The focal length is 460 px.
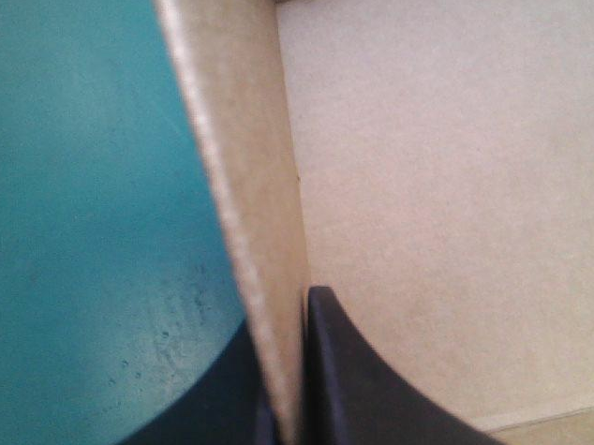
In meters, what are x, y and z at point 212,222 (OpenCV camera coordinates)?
(-0.050, 0.000, 0.273)

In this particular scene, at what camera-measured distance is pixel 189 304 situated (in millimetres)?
274

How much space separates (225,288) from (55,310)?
0.356 feet

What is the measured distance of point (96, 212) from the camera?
0.285 m

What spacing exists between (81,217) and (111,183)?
2.9cm

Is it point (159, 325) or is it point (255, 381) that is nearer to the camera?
point (255, 381)

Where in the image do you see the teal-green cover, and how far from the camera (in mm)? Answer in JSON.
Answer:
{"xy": [89, 203], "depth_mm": 286}

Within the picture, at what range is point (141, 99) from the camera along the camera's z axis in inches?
11.15

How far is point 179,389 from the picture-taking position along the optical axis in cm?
27.3

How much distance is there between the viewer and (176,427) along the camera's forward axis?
64mm

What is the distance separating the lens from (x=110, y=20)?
0.289 meters

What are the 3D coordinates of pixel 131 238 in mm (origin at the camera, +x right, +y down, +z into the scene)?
(-100, 10, 281)

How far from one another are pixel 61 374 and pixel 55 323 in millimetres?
30

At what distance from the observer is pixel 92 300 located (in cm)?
28.4

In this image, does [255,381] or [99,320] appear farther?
[99,320]

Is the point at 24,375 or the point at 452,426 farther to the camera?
the point at 24,375

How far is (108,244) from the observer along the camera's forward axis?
0.283 m

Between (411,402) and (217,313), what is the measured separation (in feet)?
0.694
